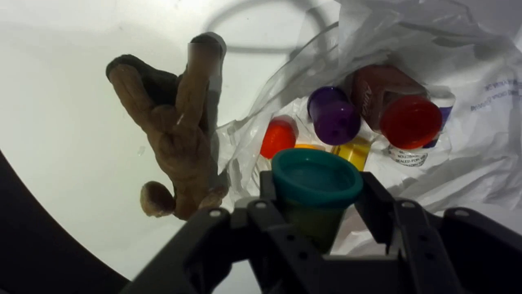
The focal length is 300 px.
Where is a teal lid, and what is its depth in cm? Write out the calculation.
Position in the image: (318, 180)
Edge pixels: (272, 172), (362, 184)
Size in the image = √((362 − 272)² + (184 − 172)²) = 91 px
True size ≈ 4.6 cm
Depth = focal length × true size ÷ size in the image = 300 × 4.6 ÷ 91 = 15.2 cm
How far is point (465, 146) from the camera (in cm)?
35.2
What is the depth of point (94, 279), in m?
0.506
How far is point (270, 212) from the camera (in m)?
0.121
